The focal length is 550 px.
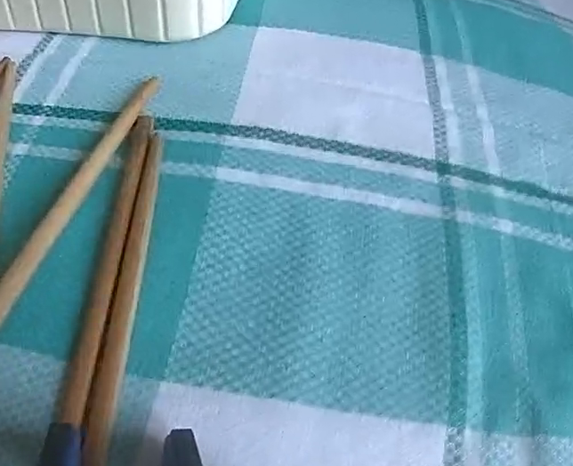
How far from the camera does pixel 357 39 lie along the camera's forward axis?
9.59 inches

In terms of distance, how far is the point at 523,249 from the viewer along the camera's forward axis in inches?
6.99

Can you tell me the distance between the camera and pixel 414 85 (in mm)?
226

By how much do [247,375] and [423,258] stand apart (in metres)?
0.07

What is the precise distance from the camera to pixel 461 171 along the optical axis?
196 millimetres

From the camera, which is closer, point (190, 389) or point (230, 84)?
point (190, 389)

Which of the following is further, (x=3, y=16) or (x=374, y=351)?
(x=3, y=16)

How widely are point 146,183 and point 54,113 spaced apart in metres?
0.06

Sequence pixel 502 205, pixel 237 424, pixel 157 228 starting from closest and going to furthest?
pixel 237 424, pixel 157 228, pixel 502 205

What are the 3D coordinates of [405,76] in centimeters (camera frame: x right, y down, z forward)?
(5.4, -6.7, 22.9)

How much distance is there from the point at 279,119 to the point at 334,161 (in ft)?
0.09

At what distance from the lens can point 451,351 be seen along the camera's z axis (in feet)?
0.49

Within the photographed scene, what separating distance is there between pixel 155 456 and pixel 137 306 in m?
0.04

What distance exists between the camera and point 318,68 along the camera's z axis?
224 mm

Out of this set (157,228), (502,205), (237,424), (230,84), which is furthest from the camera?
(230,84)

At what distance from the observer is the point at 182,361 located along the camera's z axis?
0.14m

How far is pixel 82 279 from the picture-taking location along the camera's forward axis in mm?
146

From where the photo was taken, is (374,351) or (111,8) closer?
(374,351)

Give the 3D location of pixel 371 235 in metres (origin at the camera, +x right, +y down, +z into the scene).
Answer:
(0.027, 0.000, 0.171)

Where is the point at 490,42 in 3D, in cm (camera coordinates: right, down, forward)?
(11.3, -9.9, 26.3)

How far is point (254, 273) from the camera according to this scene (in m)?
0.16

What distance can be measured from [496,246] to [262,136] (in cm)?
8.9

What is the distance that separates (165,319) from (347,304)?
5.1 centimetres
